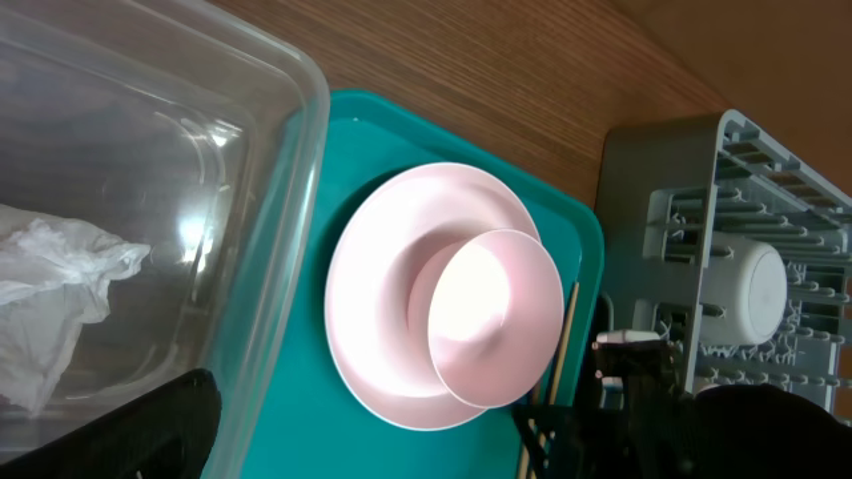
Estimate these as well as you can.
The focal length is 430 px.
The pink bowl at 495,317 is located 26.0 cm from the end effector's fingertips.
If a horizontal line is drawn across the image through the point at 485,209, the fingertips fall below it.
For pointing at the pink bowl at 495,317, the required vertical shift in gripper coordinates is down.
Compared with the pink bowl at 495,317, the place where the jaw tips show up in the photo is lower.
